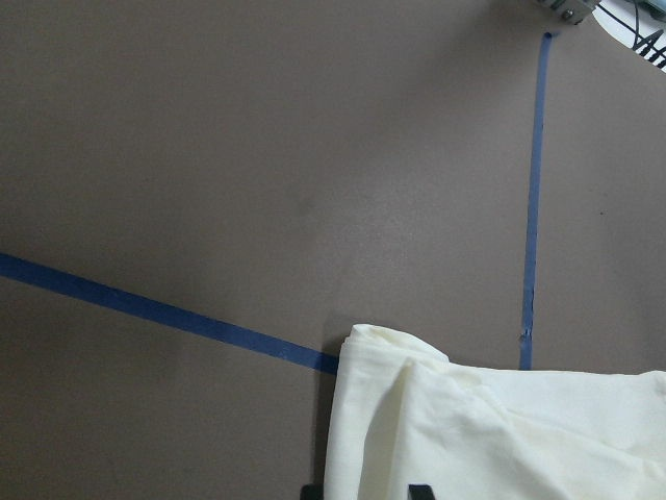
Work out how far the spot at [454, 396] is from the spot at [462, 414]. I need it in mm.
11 millimetres
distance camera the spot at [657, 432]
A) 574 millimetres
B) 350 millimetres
B
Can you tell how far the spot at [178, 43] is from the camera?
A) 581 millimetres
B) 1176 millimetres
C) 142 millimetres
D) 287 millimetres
D
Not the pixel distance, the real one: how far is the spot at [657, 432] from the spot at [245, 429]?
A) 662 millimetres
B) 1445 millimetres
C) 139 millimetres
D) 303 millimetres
D
